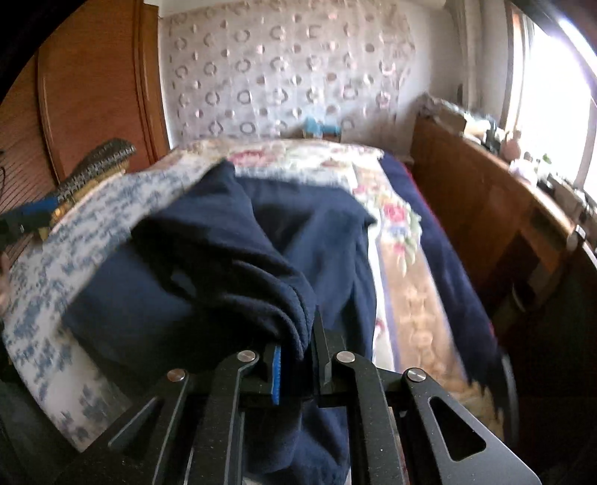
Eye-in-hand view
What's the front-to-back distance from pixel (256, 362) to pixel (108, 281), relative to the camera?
approx. 0.07m
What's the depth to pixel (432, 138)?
approx. 1.46m
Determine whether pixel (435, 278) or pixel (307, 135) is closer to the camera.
pixel (435, 278)
